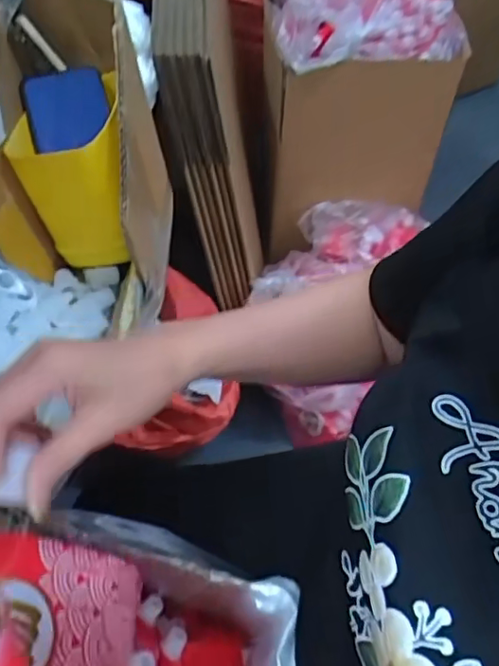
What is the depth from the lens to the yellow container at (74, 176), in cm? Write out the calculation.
Opposite edges: (103, 75), (117, 265)
True size parallel to the image plane: about 18.5 cm
Size in pixels = sqrt((117 - 103)^2 + (265 - 75)^2) = 191 px
Focal length: about 560 px
Depth = focal length * true size / size in pixels = 560 * 18.5 / 191 = 54.2 cm
